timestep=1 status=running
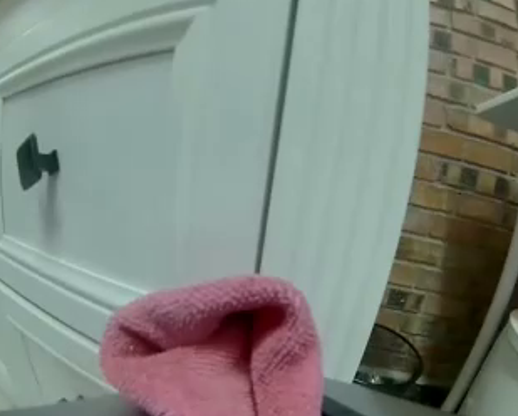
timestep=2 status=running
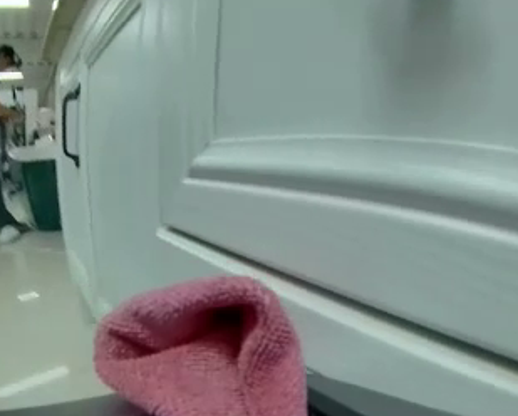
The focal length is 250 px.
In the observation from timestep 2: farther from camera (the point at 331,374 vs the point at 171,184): point at 171,184
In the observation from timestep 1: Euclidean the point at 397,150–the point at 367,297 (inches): 2.3
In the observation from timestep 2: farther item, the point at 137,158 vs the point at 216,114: point at 137,158
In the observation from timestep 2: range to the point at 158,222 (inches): 6.4
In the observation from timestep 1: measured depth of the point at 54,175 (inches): 5.7
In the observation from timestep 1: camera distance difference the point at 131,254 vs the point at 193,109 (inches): 0.8
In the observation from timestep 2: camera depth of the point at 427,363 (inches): 2.2
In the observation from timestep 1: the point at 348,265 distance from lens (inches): 3.7
